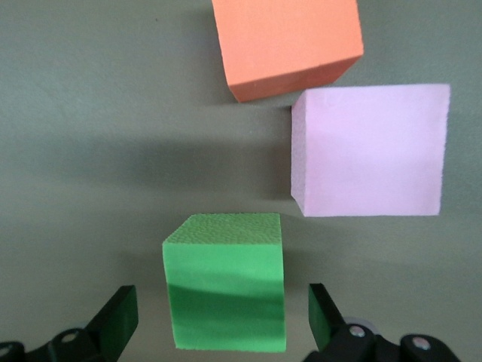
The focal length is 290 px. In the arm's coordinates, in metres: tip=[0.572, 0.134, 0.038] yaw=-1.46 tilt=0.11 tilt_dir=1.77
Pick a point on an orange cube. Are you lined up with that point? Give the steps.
Orange cube: at (285, 42)
Spot straight below the gripper: (223, 288)
Gap right in the image ≈ 0.034 m
Gap up in the image ≈ 0.124 m
Image right, in the arm's axes = (cos(yaw), sin(yaw)) = (cos(-1.46), sin(-1.46)) = (0.111, -0.994)
Image up, in the arm's axes = (-sin(yaw), cos(yaw)) = (0.994, 0.111)
Move = gap right * image right + gap up * image up = 0.034 * (0.111, -0.994) + 0.124 * (0.994, 0.111) = (0.127, -0.020) m
Goal = tip + move = (0.572, 0.134) + (0.127, -0.020) = (0.699, 0.114) m
Length of the move = sqrt(0.127^2 + (-0.020)^2) = 0.129 m
Lined up (within 0.02 m)? 0.129 >= 0.02, so no
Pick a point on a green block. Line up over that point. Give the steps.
Green block: at (226, 291)
Spot straight below the gripper: (223, 288)
Gap right in the image ≈ 0.005 m
Gap up in the image ≈ 0.010 m
Image right, in the arm's axes = (cos(yaw), sin(yaw)) = (cos(-1.46), sin(-1.46)) = (0.111, -0.994)
Image up, in the arm's axes = (-sin(yaw), cos(yaw)) = (0.994, 0.111)
Move = gap right * image right + gap up * image up = 0.005 * (0.111, -0.994) + 0.010 * (0.994, 0.111) = (0.010, -0.004) m
Goal = tip + move = (0.572, 0.134) + (0.010, -0.004) = (0.582, 0.130) m
Length of the move = sqrt(0.010^2 + (-0.004)^2) = 0.011 m
Lined up before moving (within 0.02 m)? 0.011 < 0.02, so yes
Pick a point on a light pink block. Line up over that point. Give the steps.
Light pink block: at (369, 151)
Spot straight below the gripper: (223, 288)
Gap right in the image ≈ 0.072 m
Gap up in the image ≈ 0.077 m
Image right, in the arm's axes = (cos(yaw), sin(yaw)) = (cos(-1.46), sin(-1.46)) = (0.111, -0.994)
Image up, in the arm's axes = (-sin(yaw), cos(yaw)) = (0.994, 0.111)
Move = gap right * image right + gap up * image up = 0.072 * (0.111, -0.994) + 0.077 * (0.994, 0.111) = (0.085, -0.063) m
Goal = tip + move = (0.572, 0.134) + (0.085, -0.063) = (0.657, 0.071) m
Length of the move = sqrt(0.085^2 + (-0.063)^2) = 0.106 m
Lined up before moving (within 0.02 m)? 0.106 >= 0.02, so no
